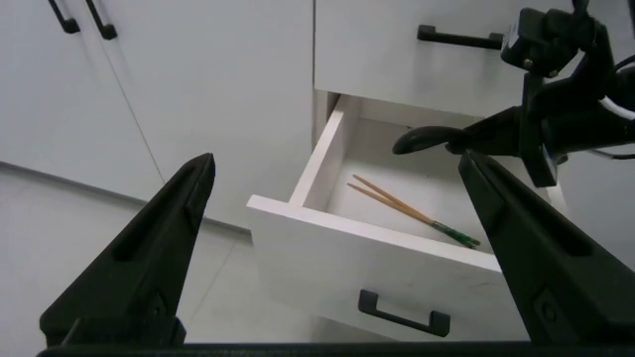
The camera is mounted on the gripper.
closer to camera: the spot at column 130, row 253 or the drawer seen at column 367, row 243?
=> The spot at column 130, row 253
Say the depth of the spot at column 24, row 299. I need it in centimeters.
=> 78.8 centimeters
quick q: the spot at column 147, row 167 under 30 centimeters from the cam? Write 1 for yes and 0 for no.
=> 0
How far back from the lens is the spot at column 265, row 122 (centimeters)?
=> 56.7 centimeters
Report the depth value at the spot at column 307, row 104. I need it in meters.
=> 0.521 meters
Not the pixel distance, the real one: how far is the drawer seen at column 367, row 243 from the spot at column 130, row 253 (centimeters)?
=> 26.8 centimeters
